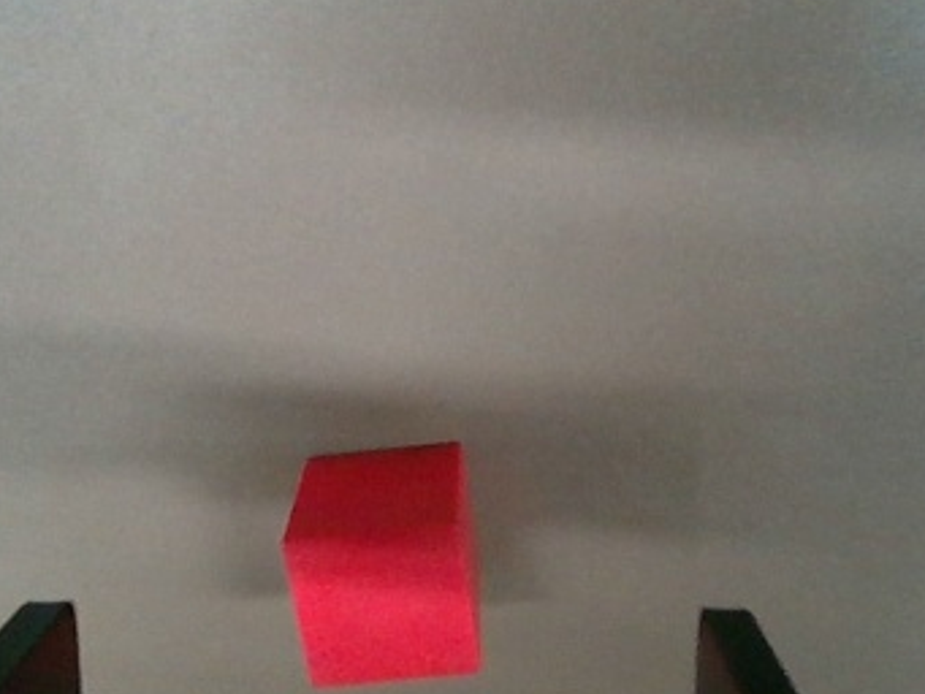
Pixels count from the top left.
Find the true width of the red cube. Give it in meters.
0.033 m.
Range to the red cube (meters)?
0.191 m.
